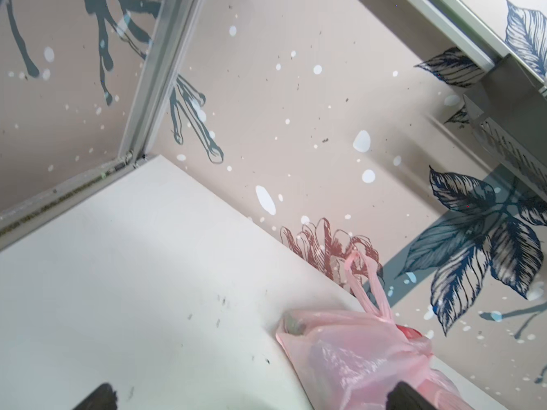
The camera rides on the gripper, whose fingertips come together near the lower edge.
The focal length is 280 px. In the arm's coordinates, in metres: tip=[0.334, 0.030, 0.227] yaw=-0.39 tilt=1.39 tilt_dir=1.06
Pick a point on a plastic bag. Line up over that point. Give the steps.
Plastic bag: at (352, 354)
Going straight down, the gripper lands: below the picture
Offset right in the picture ~ 0.217 m
Offset up in the picture ~ 0.132 m
Picture right, in the arm's axes = (cos(yaw), sin(yaw)) = (cos(-0.39), sin(-0.39)) = (0.925, -0.380)
Picture up, in the arm's axes = (-sin(yaw), cos(yaw)) = (0.380, 0.925)
Move = offset right * picture right + offset up * picture up = 0.217 * (0.925, -0.380) + 0.132 * (0.380, 0.925) = (0.251, 0.040) m
Target = tip + move = (0.334, 0.030) + (0.251, 0.040) = (0.585, 0.070) m
Length of the move = sqrt(0.251**2 + 0.040**2) = 0.254 m
Lined up already (within 0.02 m)? 0.254 >= 0.02, so no
